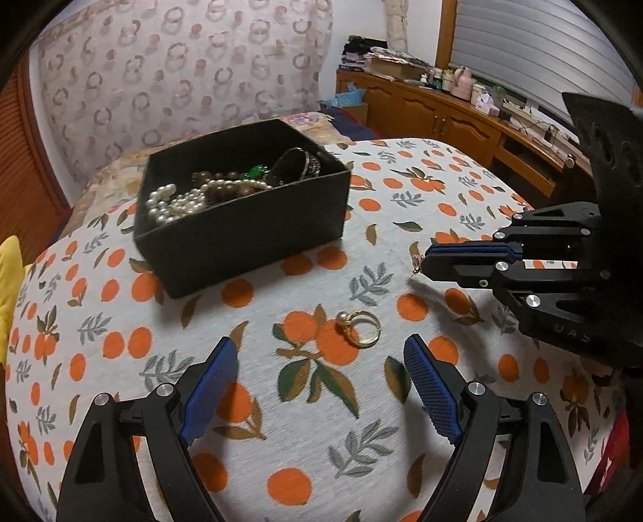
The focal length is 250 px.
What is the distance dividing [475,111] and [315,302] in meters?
1.429

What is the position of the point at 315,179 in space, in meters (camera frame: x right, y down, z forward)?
(-0.003, -0.052, 0.129)

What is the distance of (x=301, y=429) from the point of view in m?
0.102

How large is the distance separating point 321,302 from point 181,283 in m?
0.087

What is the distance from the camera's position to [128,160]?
0.844 metres

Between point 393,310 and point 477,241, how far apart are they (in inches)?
2.64

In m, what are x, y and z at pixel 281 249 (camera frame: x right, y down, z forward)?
(-0.026, -0.016, 0.159)

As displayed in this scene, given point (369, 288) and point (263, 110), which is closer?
point (369, 288)

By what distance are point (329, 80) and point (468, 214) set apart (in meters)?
2.205

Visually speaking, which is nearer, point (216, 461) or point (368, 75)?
point (216, 461)

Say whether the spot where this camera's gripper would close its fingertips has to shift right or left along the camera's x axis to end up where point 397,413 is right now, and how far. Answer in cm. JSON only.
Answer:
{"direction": "right", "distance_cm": 3.9}

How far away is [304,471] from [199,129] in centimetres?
211.1

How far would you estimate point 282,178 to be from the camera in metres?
0.200

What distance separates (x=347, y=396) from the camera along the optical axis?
114mm

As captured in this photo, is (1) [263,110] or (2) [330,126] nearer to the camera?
(2) [330,126]

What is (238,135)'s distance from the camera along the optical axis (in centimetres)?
19.4

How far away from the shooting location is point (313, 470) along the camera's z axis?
8.9 cm

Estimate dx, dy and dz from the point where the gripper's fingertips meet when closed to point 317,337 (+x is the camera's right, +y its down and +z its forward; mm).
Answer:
(-2, 0, 3)

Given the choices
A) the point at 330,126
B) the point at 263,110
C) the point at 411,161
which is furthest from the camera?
the point at 263,110

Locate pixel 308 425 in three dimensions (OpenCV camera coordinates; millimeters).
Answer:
(-6, 74, 103)

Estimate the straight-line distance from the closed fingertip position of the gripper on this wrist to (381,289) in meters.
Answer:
0.053

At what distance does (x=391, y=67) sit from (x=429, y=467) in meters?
1.926

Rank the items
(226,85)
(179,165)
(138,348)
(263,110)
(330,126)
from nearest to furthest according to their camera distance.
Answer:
1. (138,348)
2. (179,165)
3. (330,126)
4. (226,85)
5. (263,110)

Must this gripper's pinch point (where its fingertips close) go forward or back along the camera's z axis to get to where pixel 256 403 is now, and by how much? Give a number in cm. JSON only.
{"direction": "back", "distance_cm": 2.2}

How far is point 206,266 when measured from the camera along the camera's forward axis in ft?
0.445

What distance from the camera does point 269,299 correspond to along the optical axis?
0.147 metres

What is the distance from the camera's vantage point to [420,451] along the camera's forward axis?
94 mm
